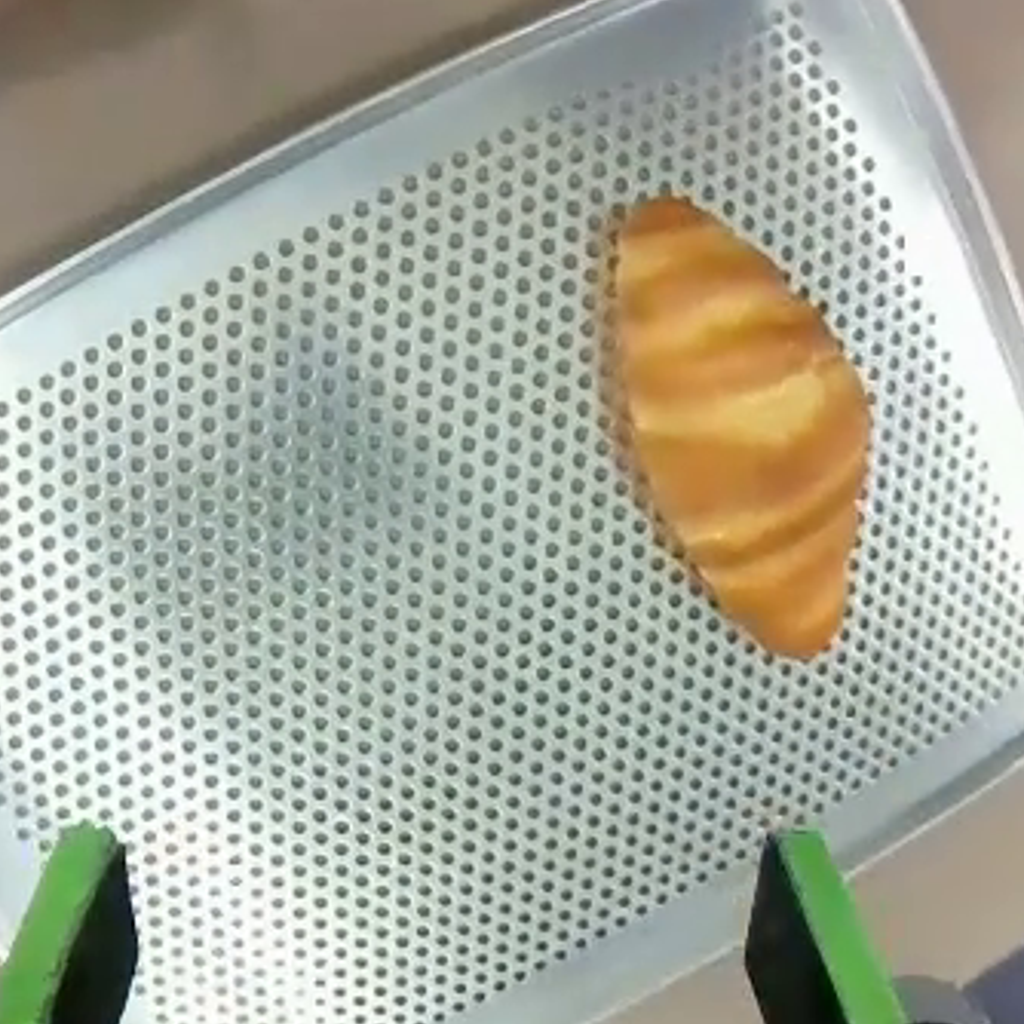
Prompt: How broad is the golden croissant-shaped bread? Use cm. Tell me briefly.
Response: Maybe 6.6 centimetres.

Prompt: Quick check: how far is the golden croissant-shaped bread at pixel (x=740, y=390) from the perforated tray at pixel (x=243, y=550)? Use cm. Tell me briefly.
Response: Somewhere around 15.1 centimetres.

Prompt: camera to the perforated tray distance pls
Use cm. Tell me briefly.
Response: The depth is 32.8 centimetres.

